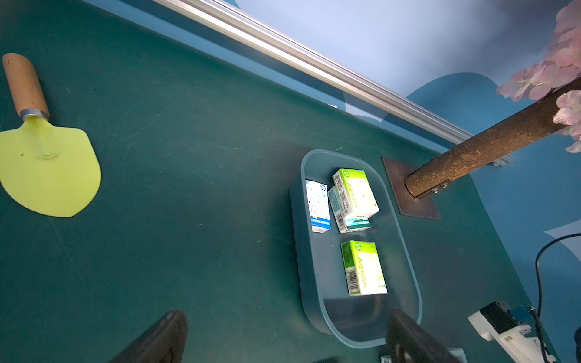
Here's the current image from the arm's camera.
Question: Turn the image upside down: which of the flat green packet at column 363, row 267 or the tilted green packet at column 355, row 194 would now appear higher?
Answer: the flat green packet

Question: Turn the image a quarter turn counterclockwise. Which of the flat green packet at column 363, row 267 or the green trowel would then be further left?
Answer: the green trowel

Question: Would a gripper starting at the left edge of the image have less or more risk of hitting the green trowel than one at the right edge?
Answer: more

Question: Of the light-blue packet at column 317, row 206 or the green trowel, which would a right-moving sweep hit last?
Answer: the light-blue packet

Question: In a depth visualization where nearer surfaces are drawn brighter, which would appear darker, the green trowel or the tilted green packet at column 355, row 194?
Answer: the tilted green packet

Question: Consider two claims. First: the green trowel is farther from the lens than the tilted green packet at column 355, row 194. Second: the tilted green packet at column 355, row 194 is farther from the lens than the green trowel. Which one is correct, the second claim or the first claim?
Answer: the second claim

